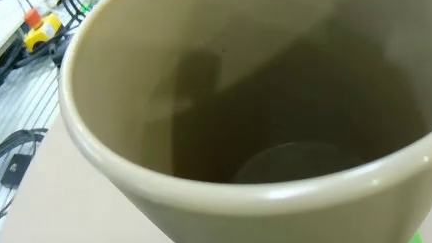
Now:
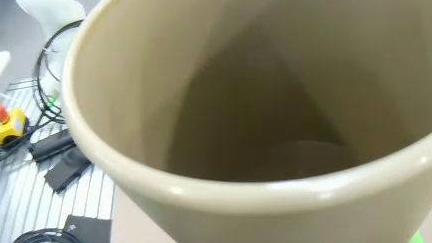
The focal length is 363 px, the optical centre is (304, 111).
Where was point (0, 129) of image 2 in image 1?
[31, 34]
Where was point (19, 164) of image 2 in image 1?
[43, 70]
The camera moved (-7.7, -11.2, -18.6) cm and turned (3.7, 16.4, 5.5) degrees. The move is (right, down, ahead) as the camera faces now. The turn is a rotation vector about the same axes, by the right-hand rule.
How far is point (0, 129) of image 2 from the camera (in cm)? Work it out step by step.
In image 1: (31, 34)
Lens distortion: too large to triangulate
Depth ≈ 63.8 cm
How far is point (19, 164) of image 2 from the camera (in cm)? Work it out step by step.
In image 1: (43, 70)
Lens distortion: too large to triangulate
Depth ≈ 64.0 cm
